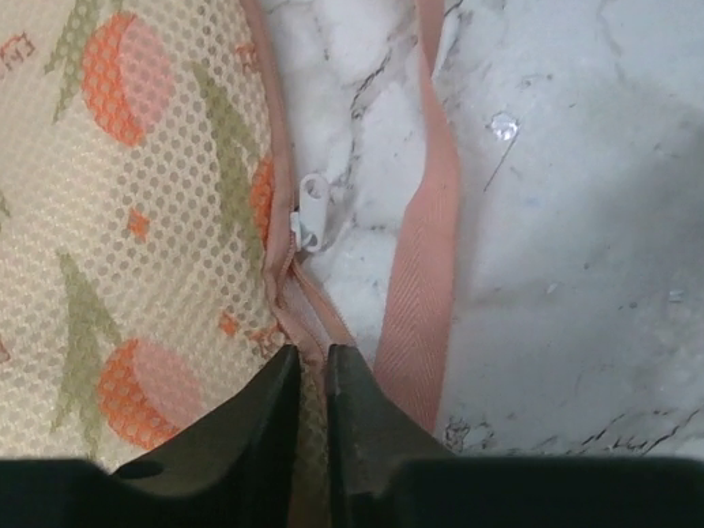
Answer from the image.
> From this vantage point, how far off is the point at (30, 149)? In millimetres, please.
~143 millimetres
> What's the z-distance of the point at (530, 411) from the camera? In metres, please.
~0.148 metres
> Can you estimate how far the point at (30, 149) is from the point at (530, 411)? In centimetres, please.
~14.0 centimetres
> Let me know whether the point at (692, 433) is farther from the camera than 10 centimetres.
Yes
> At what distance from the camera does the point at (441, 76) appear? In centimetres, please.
~15.7 centimetres
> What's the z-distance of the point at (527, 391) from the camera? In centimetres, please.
~14.8 centimetres
